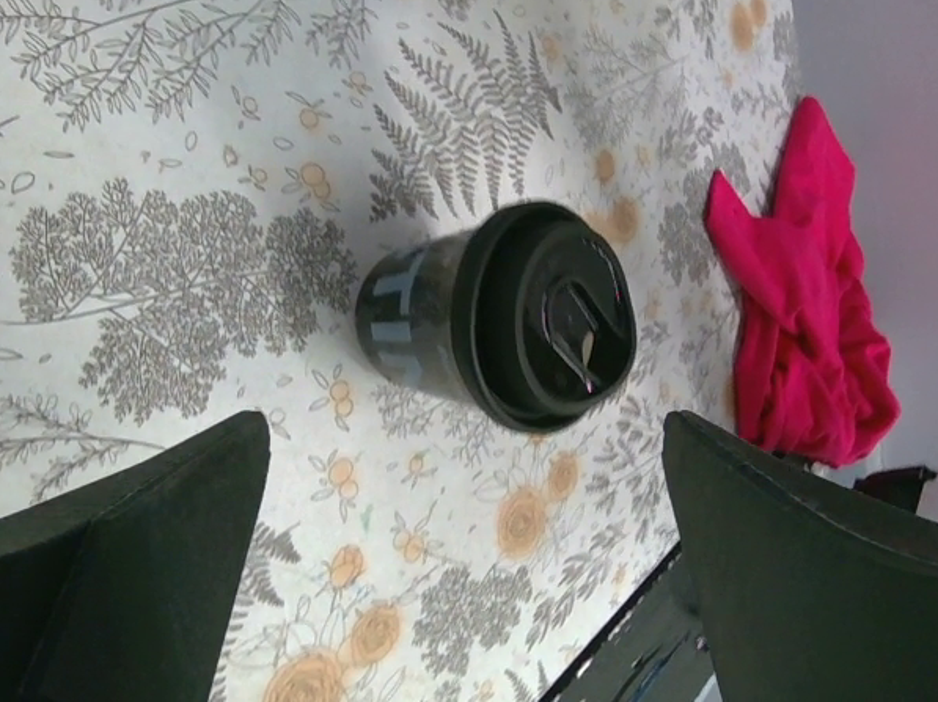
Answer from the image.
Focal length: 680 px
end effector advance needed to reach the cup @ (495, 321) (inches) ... 3
